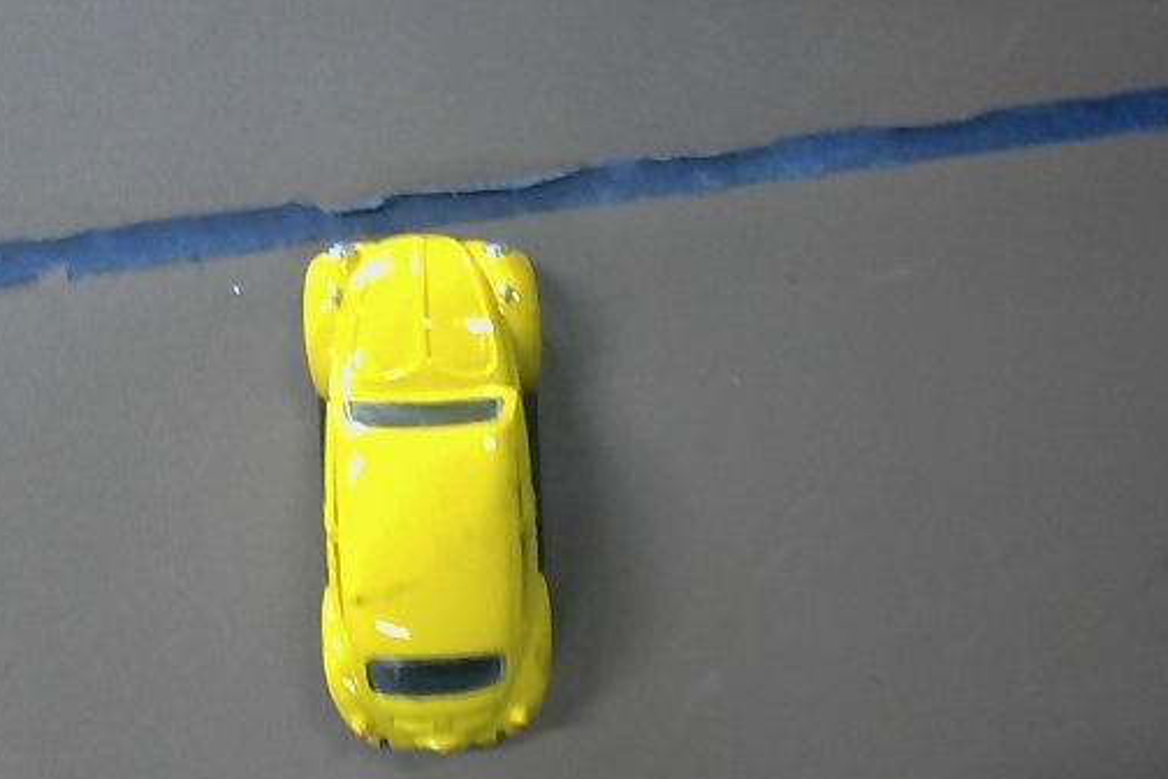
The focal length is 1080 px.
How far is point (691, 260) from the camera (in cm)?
24.2
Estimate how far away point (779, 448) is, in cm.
24.4
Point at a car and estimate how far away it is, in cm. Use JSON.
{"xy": [422, 328], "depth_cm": 20.9}
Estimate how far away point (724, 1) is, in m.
0.242
